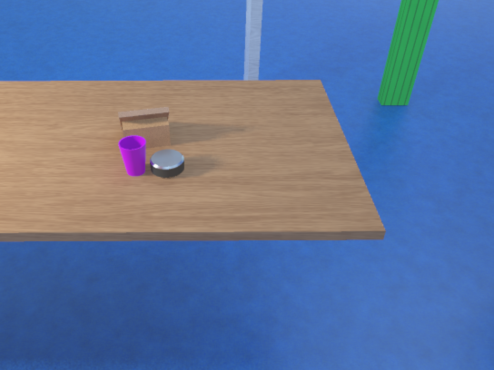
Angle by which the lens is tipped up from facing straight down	52 deg
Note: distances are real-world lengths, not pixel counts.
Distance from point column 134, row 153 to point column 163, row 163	7.4 cm
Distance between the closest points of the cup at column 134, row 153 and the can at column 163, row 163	1.0 cm
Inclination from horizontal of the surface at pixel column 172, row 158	0 deg
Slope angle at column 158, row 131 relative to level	90 deg
